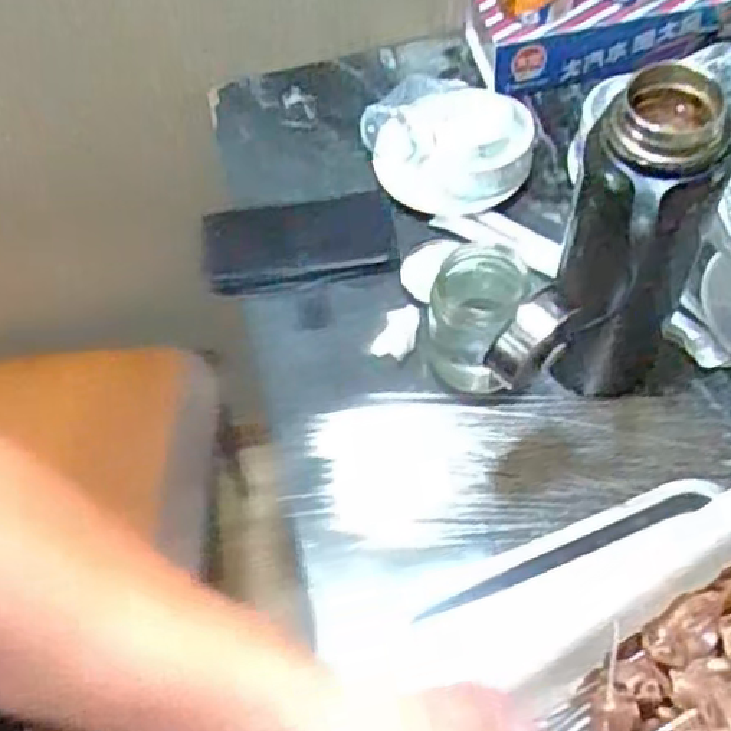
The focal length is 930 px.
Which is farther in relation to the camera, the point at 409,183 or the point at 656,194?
the point at 409,183

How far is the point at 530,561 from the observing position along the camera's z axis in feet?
2.145

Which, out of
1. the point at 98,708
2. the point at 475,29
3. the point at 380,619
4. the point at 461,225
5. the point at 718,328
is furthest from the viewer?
the point at 475,29

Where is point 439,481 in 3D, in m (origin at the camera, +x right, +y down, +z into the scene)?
(0.056, 0.088, 0.701)

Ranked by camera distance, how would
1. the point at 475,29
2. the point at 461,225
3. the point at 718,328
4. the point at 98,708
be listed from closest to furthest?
the point at 98,708
the point at 718,328
the point at 461,225
the point at 475,29

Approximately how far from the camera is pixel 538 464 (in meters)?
0.694

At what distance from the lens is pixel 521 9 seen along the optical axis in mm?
827

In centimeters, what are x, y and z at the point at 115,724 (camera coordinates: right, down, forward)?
(-9.4, 13.6, 34.5)

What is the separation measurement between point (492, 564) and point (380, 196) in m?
0.344

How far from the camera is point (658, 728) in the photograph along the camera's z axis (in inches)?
19.73

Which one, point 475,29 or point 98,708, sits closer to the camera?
point 98,708

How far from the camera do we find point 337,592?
67.2 cm

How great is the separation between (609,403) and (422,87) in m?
0.350

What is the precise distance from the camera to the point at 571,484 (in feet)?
2.251

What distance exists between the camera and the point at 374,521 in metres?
0.697

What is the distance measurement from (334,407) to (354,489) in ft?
0.247

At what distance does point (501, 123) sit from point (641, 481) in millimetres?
320

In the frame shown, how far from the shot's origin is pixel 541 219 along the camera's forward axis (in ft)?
2.744

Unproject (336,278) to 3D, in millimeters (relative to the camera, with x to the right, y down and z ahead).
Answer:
(-25, -74, 793)

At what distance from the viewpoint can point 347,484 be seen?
71.8cm

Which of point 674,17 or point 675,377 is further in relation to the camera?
point 674,17

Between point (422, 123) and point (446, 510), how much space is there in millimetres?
340

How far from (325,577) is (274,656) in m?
0.307
